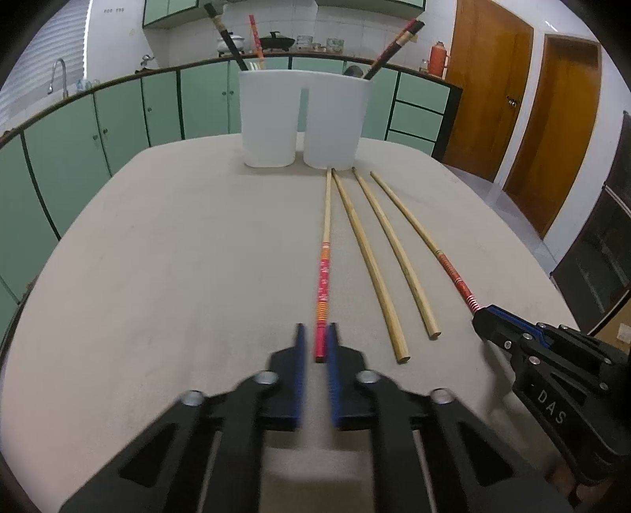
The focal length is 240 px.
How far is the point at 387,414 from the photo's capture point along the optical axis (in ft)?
0.204

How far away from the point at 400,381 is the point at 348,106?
0.865 ft

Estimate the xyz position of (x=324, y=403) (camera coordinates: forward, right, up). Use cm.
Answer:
(10.4, 0.5, -6.5)

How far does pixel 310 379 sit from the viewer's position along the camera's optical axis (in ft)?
0.371

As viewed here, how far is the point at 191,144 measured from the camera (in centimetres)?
33.9

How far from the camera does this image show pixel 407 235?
205mm

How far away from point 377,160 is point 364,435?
1.156ft

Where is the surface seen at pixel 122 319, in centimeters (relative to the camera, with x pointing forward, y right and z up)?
(11.8, -12.6, -3.3)

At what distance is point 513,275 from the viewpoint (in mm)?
186

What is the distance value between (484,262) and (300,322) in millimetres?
185

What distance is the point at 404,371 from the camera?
0.119 m

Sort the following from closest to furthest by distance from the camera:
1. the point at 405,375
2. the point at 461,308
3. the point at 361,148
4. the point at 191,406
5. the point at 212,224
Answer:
the point at 191,406 → the point at 405,375 → the point at 461,308 → the point at 212,224 → the point at 361,148

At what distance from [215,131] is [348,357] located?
6.852ft

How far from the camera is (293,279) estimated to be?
0.517 ft

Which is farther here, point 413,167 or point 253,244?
point 413,167

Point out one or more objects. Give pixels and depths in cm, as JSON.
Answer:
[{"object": "pink chopstick", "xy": [323, 284], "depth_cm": 15.3}, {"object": "table", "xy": [157, 276], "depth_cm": 14.7}, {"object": "white twin-cup holder", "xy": [334, 122], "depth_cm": 23.9}]

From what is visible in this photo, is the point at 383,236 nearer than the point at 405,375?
No

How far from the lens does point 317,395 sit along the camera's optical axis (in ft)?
0.351
